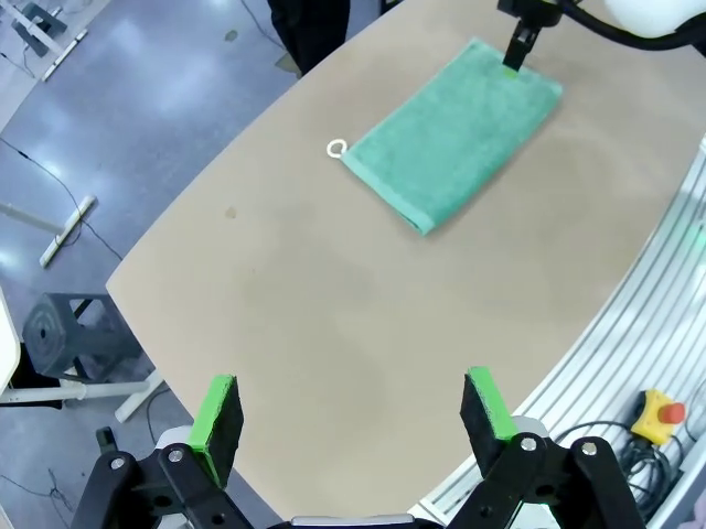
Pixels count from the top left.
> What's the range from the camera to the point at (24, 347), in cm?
121.6 centimetres
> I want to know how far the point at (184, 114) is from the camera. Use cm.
175.5 centimetres
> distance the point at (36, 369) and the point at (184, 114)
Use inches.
53.3 inches
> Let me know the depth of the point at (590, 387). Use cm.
58.7 centimetres
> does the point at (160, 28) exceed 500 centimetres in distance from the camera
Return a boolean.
false
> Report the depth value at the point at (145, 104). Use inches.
71.9 inches
